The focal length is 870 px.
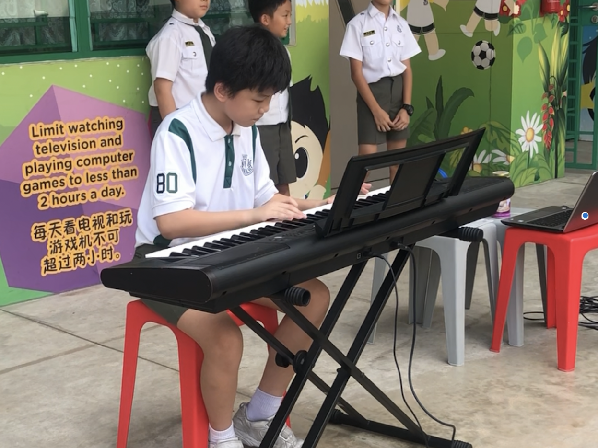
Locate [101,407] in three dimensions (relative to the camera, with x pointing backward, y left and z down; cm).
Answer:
(-309, 71, 66)

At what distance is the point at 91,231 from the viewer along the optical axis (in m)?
4.50

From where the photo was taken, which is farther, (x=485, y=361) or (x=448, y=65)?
(x=448, y=65)

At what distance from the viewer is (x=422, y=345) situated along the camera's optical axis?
3.63 metres

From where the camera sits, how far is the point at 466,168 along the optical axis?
2500mm

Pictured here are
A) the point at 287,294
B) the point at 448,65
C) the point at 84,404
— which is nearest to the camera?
the point at 287,294

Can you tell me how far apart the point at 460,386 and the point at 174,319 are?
126 cm

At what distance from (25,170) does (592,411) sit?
2784 millimetres

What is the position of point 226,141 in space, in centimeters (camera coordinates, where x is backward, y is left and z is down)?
(-257, 21, -24)

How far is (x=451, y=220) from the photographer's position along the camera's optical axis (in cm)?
258

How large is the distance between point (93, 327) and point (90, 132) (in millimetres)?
1069

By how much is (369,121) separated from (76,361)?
2736 millimetres

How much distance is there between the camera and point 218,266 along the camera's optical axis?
6.16 ft

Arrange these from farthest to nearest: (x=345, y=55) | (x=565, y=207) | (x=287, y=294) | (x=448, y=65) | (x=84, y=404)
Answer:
(x=448, y=65), (x=345, y=55), (x=565, y=207), (x=84, y=404), (x=287, y=294)

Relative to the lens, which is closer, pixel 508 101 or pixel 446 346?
pixel 446 346

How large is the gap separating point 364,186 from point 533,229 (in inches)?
44.5

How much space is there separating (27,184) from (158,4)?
4.22ft

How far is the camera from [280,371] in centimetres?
262

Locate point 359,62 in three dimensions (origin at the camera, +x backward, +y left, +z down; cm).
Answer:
(-547, -38, -102)

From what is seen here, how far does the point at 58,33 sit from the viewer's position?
4351 millimetres

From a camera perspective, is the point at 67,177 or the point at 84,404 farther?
the point at 67,177

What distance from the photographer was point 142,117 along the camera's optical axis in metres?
4.68

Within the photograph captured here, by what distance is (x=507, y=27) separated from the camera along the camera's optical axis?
6249 mm
